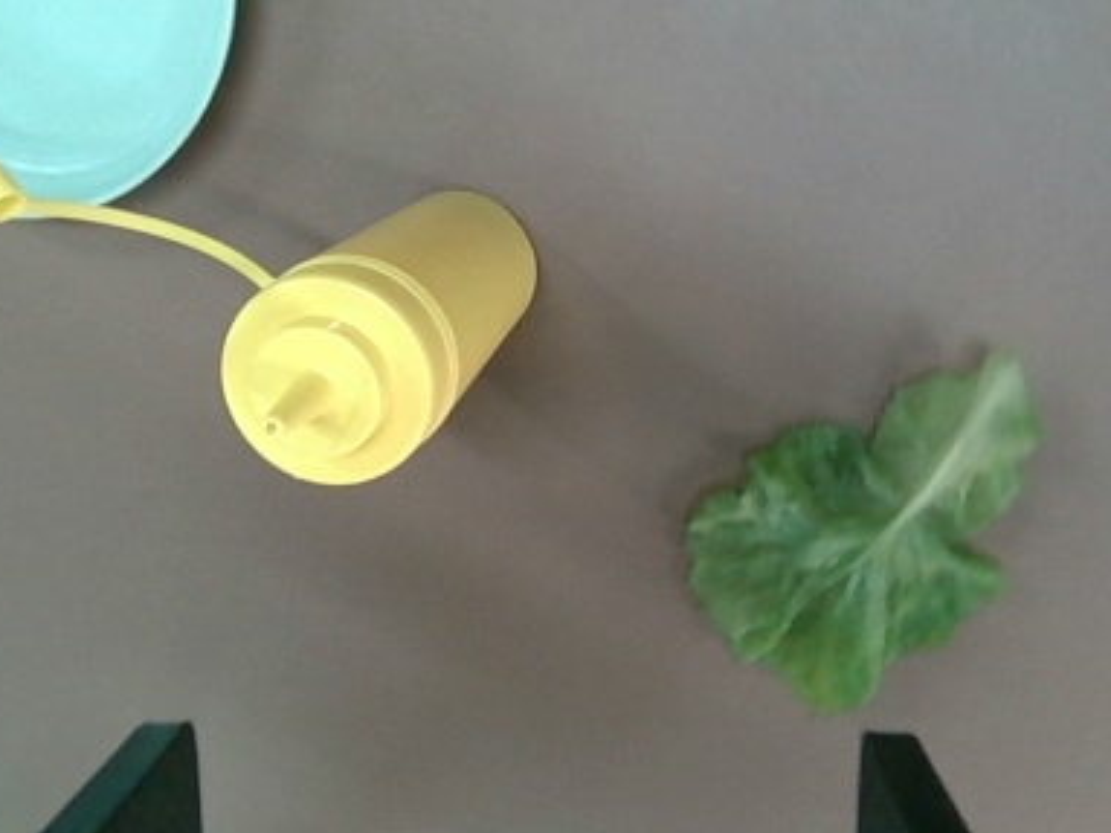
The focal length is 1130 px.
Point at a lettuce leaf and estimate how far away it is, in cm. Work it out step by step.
Location: (833, 564)
Endpoints: (729, 640), (1031, 404)
Span in pixels = √((1031 − 729)² + (640 − 404)²) = 383 px
True span ≈ 15.9 cm
Depth = focal length × true span / span in pixels = 1130 × 15.9 / 383 = 46.9 cm
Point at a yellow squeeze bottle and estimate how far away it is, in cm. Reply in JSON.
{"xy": [352, 352], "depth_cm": 29.8}
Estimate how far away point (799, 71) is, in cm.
42.9
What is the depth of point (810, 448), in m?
0.466
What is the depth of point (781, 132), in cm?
43.6
